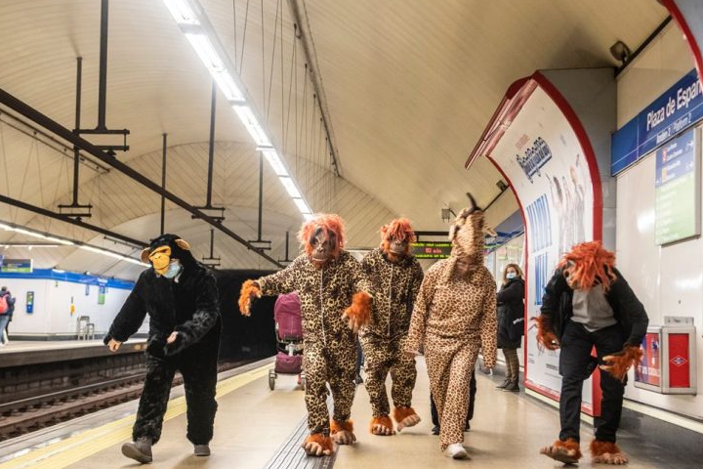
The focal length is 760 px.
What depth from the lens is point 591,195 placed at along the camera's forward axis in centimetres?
687

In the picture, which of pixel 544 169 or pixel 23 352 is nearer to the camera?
pixel 544 169

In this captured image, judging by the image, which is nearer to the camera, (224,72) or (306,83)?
(224,72)

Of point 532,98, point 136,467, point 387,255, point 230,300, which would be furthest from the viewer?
point 230,300

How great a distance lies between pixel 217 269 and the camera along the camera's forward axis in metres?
31.9

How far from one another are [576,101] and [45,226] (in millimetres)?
23409

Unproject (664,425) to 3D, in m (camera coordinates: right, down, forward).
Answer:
(2.21, 1.35, 5.24)

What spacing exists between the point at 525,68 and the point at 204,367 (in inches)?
196

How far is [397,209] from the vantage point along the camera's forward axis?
23786 mm

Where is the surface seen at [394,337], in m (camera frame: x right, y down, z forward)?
(0.35, 0.82, 6.05)

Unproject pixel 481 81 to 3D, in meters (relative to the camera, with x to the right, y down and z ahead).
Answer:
(1.60, -1.88, 9.25)

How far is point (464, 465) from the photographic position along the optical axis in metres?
4.62

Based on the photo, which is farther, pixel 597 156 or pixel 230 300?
pixel 230 300

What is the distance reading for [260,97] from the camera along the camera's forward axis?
57.3 feet

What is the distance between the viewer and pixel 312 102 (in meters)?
17.3

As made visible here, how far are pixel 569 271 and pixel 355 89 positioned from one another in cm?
952

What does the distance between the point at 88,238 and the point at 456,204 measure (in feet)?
54.3

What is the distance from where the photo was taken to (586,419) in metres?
6.77

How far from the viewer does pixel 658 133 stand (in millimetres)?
5582

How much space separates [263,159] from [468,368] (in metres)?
19.8

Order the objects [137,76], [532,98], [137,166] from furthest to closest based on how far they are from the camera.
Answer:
[137,166], [137,76], [532,98]

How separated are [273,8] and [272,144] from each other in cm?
249

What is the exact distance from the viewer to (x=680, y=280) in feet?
17.2
